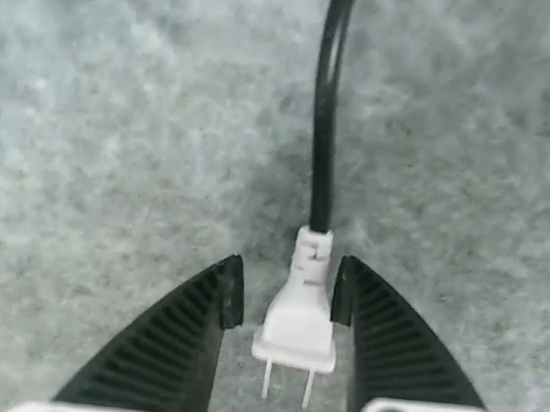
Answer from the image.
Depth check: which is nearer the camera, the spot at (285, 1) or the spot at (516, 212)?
The spot at (285, 1).
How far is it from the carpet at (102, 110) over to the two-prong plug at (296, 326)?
7.7 cm.
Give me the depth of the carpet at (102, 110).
11.4 cm.
